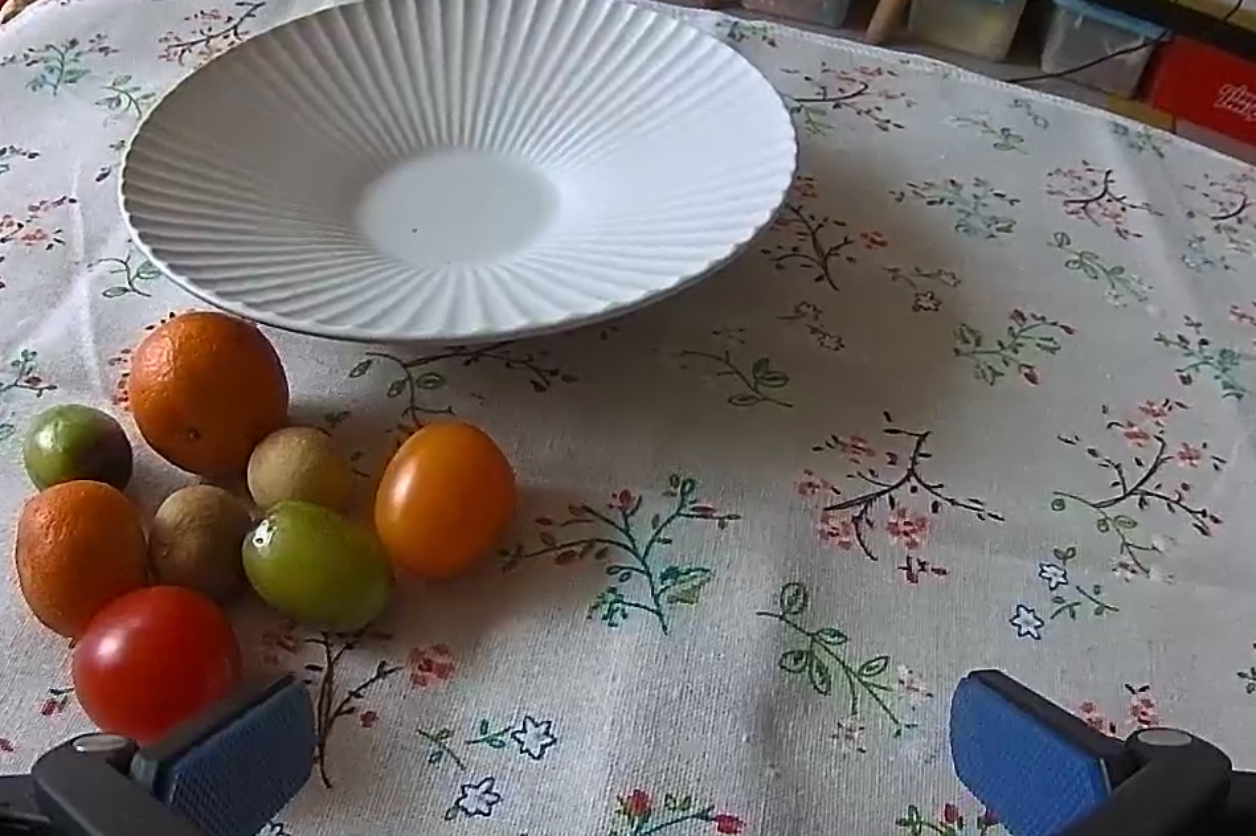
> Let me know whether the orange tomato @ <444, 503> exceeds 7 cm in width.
nope
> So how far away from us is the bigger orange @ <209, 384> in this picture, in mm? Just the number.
223
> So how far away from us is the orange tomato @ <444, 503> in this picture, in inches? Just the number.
8.5
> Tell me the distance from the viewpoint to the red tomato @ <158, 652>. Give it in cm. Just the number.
17.8
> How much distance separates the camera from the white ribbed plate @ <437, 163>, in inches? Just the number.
13.0
